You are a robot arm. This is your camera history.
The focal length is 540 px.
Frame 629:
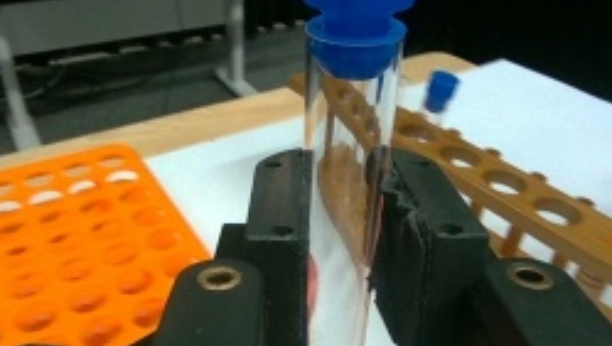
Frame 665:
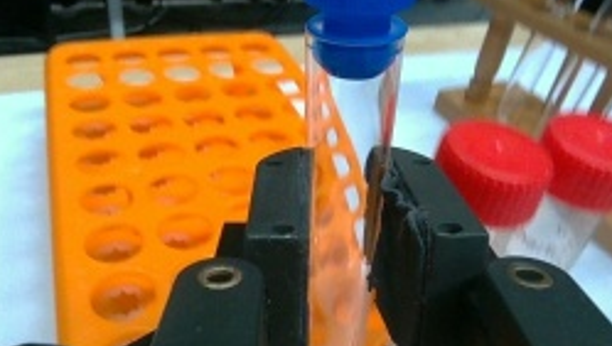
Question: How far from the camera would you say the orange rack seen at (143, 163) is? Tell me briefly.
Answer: Depth: 20.1 centimetres.

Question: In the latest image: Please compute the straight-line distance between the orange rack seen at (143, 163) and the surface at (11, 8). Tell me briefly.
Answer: The distance is about 160.7 centimetres.

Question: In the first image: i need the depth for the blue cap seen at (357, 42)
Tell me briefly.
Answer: 6.4 centimetres from the camera.

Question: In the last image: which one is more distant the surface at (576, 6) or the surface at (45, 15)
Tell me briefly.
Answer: That would be the surface at (45, 15).

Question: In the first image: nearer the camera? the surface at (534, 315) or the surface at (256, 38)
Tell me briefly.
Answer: Looks like the surface at (534, 315).

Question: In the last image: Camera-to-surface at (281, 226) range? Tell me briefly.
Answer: Roughly 7.9 centimetres.

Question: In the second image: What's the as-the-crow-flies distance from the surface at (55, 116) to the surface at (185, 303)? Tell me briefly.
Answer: My estimate is 18.1 centimetres.

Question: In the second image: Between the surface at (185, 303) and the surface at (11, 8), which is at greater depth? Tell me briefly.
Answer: The surface at (11, 8) sits farther back.

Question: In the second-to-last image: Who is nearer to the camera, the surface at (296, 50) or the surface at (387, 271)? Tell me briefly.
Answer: Pretty sure it's the surface at (387, 271).

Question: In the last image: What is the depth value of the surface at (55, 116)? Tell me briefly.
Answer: It's about 21.8 centimetres away.

